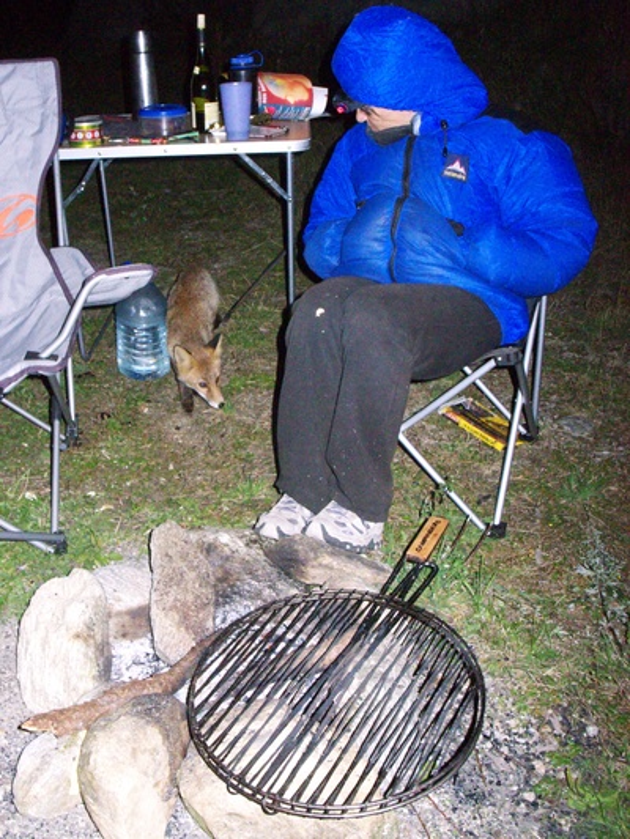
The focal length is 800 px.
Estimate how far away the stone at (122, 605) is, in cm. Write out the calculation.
Opposite edges: (126, 559), (126, 640)
Actual size: about 22.3 cm
Apparent size = 640 - 559 = 81 px
Depth = focal length * actual size / apparent size = 800 * 22.3 / 81 = 220.2 cm
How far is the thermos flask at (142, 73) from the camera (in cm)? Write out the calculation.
Opposite edges: (139, 29), (145, 108)
Actual size: about 35.8 cm
Apparent size = sqrt((145 - 139)^2 + (108 - 29)^2) = 79 px
Depth = focal length * actual size / apparent size = 800 * 35.8 / 79 = 362.5 cm
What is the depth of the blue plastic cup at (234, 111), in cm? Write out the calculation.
Opposite edges: (235, 81), (235, 141)
Actual size: about 23.5 cm
Apparent size = 141 - 81 = 60 px
Depth = focal length * actual size / apparent size = 800 * 23.5 / 60 = 313.3 cm
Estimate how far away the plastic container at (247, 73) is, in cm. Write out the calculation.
Opposite edges: (259, 51), (252, 114)
Actual size: about 27.1 cm
Apparent size = sqrt((259 - 252)^2 + (114 - 51)^2) = 63 px
Depth = focal length * actual size / apparent size = 800 * 27.1 / 63 = 344.1 cm
